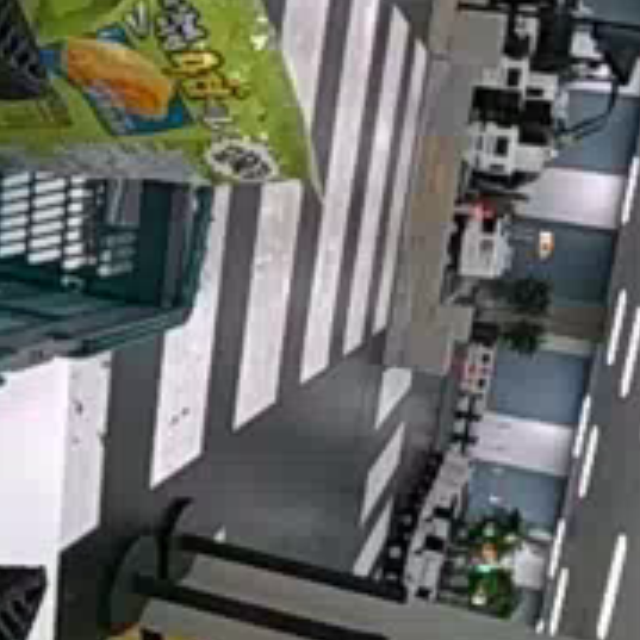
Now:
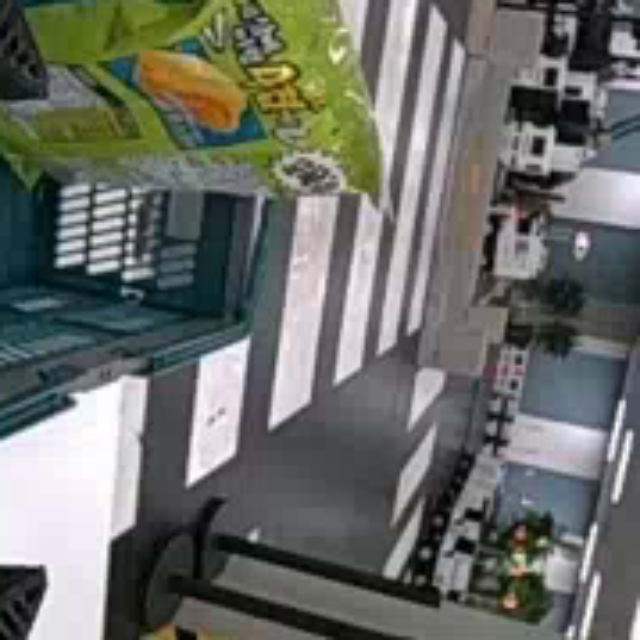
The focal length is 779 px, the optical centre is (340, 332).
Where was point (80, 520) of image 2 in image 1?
[28, 519]
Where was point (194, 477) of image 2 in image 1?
[159, 477]
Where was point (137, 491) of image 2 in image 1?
[100, 492]
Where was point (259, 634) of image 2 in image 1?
[227, 634]
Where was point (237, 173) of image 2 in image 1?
[170, 160]
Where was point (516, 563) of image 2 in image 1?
[485, 559]
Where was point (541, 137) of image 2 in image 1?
[505, 137]
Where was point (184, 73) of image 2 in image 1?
[108, 59]
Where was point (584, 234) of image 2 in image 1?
[548, 233]
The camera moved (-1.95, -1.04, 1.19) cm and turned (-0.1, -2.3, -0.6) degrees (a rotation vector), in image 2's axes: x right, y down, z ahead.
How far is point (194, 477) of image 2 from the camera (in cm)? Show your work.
Same point in image 1: (159, 477)
Lens distortion: small
With the camera's turn undone = (159, 477) rotated by (0.1, 2.3, 0.6) degrees = (190, 473)
Shift in x = 190 − 194 = -4 px, too small to triangulate
Estimated depth ≈ 271.6 cm
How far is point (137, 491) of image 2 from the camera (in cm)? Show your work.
Same point in image 1: (100, 492)
Lens distortion: small
With the camera's turn undone = (100, 492) rotated by (0.1, 2.3, 0.6) degrees = (132, 486)
Shift in x = 132 − 137 = -5 px, too small to triangulate
Estimated depth ≈ 233.0 cm
